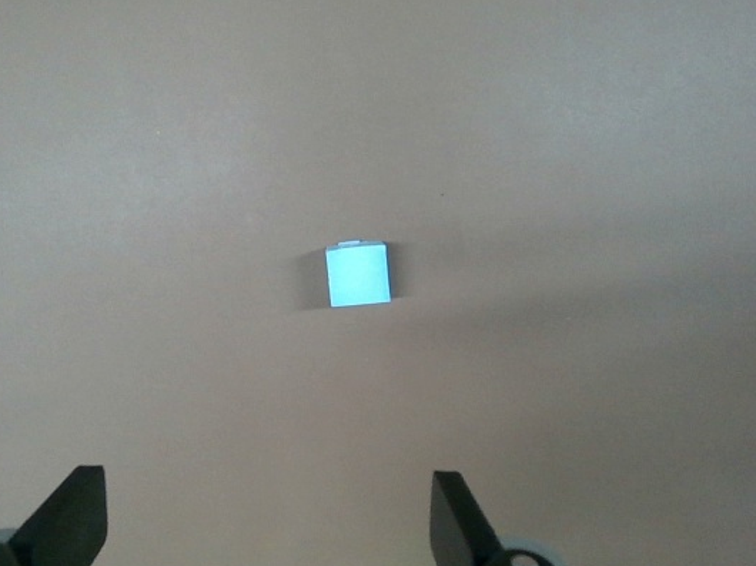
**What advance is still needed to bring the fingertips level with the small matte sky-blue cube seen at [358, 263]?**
0.408 m

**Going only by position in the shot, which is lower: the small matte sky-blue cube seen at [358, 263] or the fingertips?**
The fingertips

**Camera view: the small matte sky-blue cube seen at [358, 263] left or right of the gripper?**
Right

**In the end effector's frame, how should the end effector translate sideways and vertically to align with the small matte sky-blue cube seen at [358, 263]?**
0.065 m to the right, 0.058 m up

